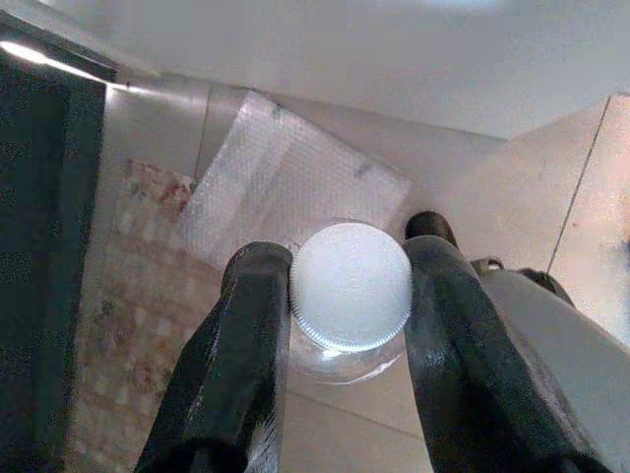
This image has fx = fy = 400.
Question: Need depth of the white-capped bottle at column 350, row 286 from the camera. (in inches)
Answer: 3.3 in

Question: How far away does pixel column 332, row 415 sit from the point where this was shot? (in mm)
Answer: 706 mm

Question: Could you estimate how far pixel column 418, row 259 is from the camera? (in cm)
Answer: 8.8 cm

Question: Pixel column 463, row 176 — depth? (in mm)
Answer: 606 mm

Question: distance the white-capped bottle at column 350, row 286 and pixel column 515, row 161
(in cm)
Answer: 59.5 cm

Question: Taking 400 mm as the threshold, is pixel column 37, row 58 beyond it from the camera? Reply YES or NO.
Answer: YES

